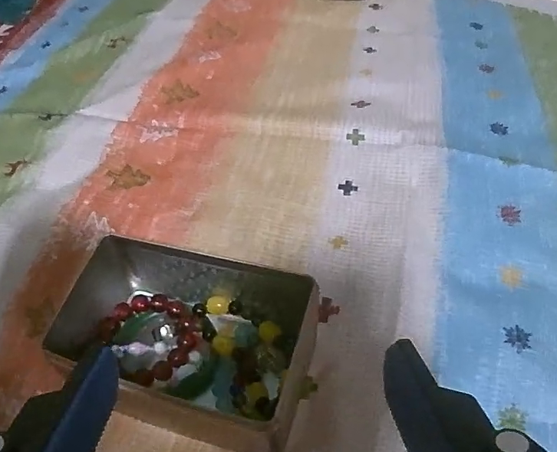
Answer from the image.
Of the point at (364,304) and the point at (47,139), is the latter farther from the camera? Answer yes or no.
yes

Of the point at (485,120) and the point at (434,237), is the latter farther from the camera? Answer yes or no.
no

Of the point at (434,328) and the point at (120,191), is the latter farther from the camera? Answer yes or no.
yes

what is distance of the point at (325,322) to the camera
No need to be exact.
Its depth is about 312 millimetres.

